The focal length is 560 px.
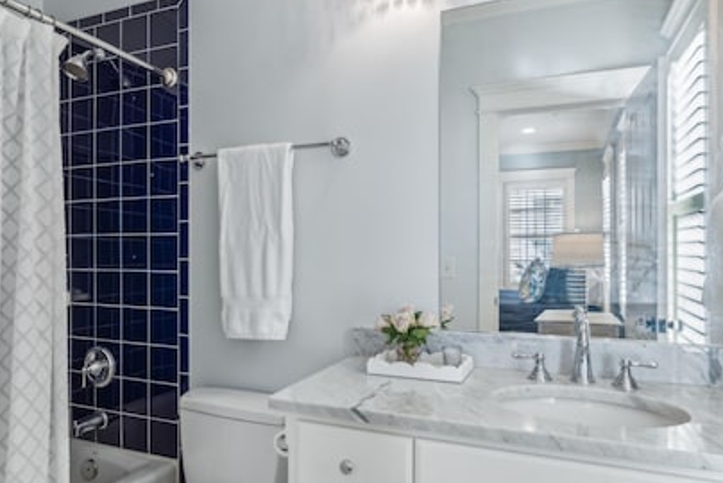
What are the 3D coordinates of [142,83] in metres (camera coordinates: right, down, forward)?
(-0.86, -0.62, 2.11)

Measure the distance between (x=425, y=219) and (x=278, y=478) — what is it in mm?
907

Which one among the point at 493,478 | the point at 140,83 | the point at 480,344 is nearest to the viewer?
the point at 493,478

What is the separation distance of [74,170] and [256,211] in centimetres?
96

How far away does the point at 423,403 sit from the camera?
50.9 inches

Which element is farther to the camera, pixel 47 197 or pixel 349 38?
pixel 349 38

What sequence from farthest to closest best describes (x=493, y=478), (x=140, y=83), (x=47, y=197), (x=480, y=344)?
(x=140, y=83), (x=480, y=344), (x=47, y=197), (x=493, y=478)

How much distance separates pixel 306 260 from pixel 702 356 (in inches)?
44.9

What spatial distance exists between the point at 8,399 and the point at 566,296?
147cm

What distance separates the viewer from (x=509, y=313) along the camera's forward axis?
165 cm

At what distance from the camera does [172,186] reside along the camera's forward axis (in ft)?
6.77

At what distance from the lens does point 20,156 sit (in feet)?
4.31

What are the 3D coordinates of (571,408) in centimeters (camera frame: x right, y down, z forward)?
(52, 42, 144)

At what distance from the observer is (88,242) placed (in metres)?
2.22

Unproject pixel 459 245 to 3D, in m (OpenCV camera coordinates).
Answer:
(0.29, 0.01, 1.69)

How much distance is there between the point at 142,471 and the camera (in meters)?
1.92

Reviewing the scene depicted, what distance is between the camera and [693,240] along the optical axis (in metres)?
1.49

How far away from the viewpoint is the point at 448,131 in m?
1.71

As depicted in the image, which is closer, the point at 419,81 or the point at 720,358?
the point at 720,358

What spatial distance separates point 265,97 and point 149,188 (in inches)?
23.3

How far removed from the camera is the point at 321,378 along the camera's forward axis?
1.51 meters

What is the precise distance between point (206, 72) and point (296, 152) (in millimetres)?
497

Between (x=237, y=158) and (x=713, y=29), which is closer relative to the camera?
(x=713, y=29)
